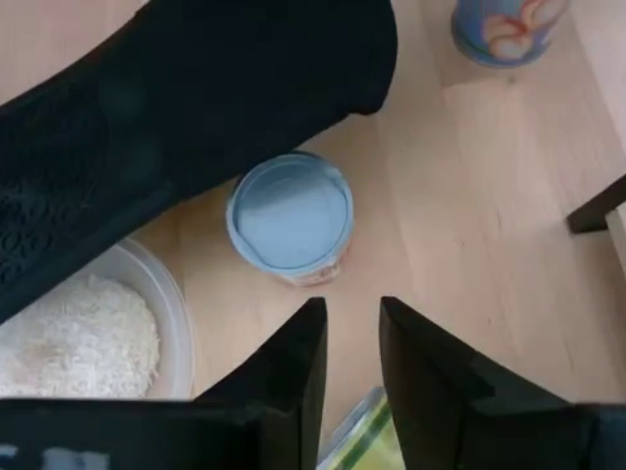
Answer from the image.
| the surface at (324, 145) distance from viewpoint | 282 mm |
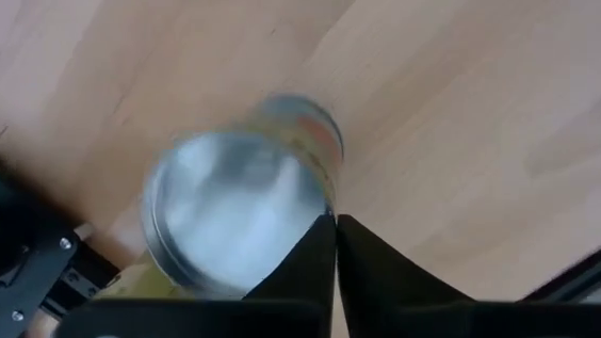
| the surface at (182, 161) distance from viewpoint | 118 mm |
